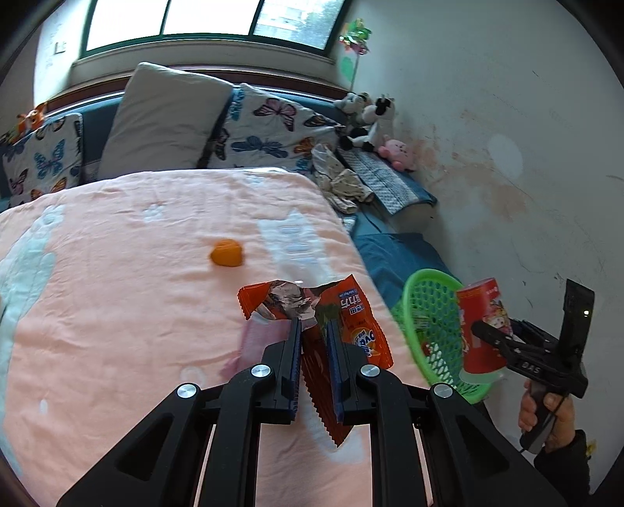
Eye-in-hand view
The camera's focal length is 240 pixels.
i need the depth for the basket located at [429, 312]
[mm]
=> The basket located at [429, 312] sits about 500 mm away.
The cup located at [476, 346] — depth, in mm?
=> Close to 216 mm.
Find the depth of the point at [295, 268]. [mm]
=> Looks like 351 mm.
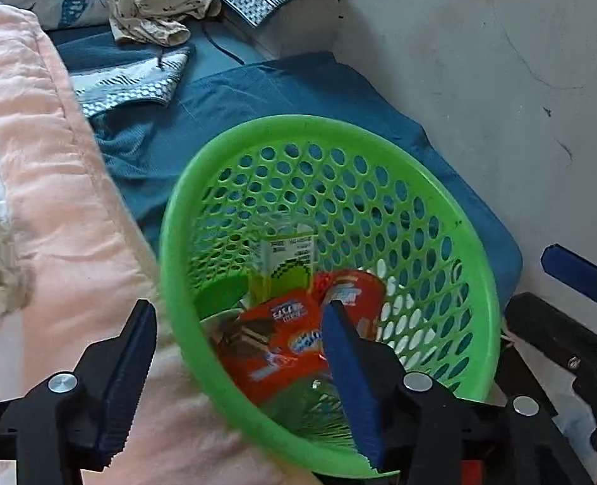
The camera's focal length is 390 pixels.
i need the depth for the orange snack wrapper located at [275, 344]
[mm]
=> The orange snack wrapper located at [275, 344] sits about 315 mm away.
The stained wall located at [522, 2] — depth, in mm?
=> Close to 565 mm.
Find the depth of the crumpled garment located at [155, 2]. [mm]
=> Looks like 750 mm.
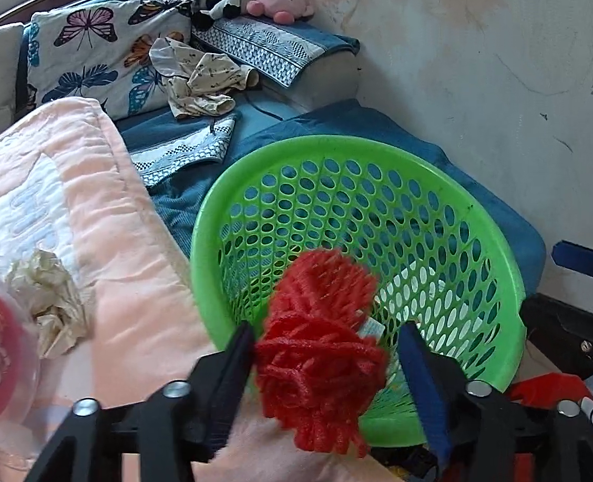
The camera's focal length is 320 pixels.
i need the depth for the pink quilt located at [79, 214]
[mm]
=> The pink quilt located at [79, 214] sits about 230 mm away.
The point at [159, 362] — depth, in mm?
=> Close to 170 mm.
Find the depth of the crumpled tissue located at [50, 296]. [mm]
=> Looks like 151 mm.
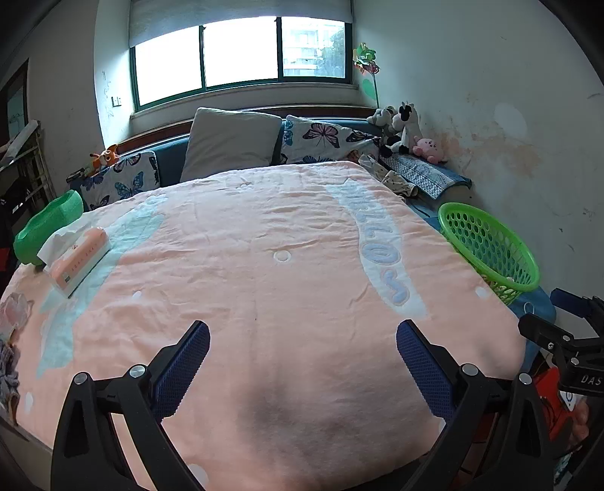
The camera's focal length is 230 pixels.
i need the depth for the point at [478, 215]
[mm]
=> The point at [478, 215] sits about 436 mm away.
The blanket located at [264, 264] — depth, in mm?
=> Close to 314 mm.
Find the depth of the point at [279, 330]. [mm]
=> Looks like 235 mm.
